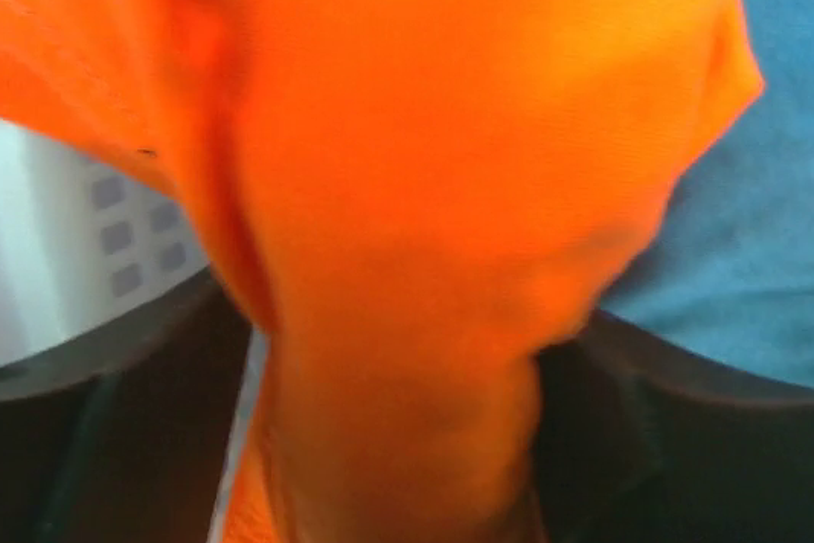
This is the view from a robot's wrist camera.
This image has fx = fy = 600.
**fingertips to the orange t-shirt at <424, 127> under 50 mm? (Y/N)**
N.

